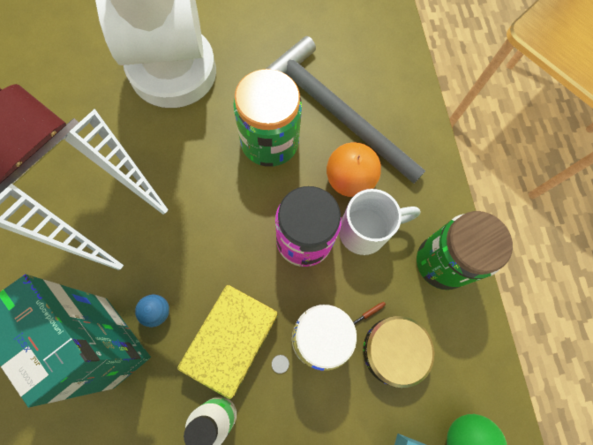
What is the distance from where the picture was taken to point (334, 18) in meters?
0.694

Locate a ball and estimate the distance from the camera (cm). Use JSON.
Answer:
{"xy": [152, 311], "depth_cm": 50.4}

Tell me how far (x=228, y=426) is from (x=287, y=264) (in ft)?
0.697

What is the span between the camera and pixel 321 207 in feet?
1.554

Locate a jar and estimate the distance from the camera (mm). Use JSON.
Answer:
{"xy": [307, 225], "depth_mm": 466}

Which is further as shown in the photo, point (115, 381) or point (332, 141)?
point (332, 141)

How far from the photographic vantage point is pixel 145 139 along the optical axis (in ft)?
2.014

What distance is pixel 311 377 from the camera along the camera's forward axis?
1.718 ft

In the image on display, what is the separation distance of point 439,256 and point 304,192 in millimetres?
180

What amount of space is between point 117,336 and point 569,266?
1414 mm

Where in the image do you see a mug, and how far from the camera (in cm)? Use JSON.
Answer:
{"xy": [372, 221], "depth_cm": 58.5}

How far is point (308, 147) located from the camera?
62.0 cm

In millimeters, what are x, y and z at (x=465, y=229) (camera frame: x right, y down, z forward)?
(192, 8, 462)

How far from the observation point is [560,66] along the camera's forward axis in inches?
40.17

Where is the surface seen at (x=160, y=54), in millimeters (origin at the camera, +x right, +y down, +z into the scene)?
(-176, -218, 540)

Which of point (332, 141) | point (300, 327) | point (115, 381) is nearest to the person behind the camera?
point (300, 327)

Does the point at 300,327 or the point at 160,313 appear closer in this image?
the point at 300,327

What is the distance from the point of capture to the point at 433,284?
551 millimetres

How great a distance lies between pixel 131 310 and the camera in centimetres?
54.1

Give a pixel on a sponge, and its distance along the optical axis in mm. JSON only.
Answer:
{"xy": [228, 342], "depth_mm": 496}

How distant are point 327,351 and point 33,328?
0.899ft
